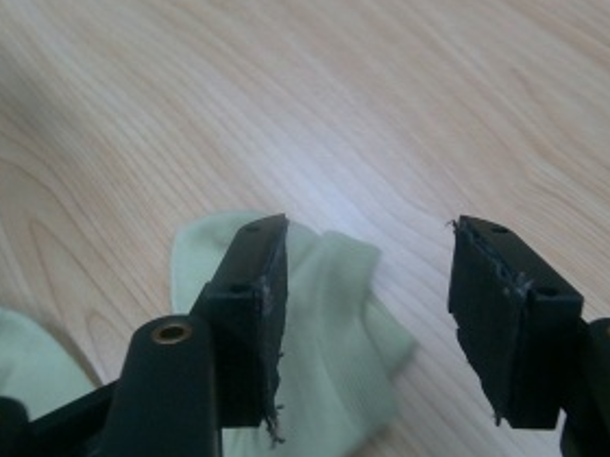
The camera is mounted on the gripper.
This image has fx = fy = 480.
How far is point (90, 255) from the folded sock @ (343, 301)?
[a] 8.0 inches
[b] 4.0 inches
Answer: b
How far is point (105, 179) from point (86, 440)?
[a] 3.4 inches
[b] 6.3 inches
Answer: b
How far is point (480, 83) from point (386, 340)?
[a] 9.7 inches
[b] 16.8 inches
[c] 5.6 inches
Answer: c
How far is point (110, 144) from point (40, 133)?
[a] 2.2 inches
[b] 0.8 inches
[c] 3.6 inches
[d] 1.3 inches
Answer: d
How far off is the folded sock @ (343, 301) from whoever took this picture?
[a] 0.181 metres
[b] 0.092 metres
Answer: a
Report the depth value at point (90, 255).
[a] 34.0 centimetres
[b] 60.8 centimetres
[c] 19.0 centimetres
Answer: c
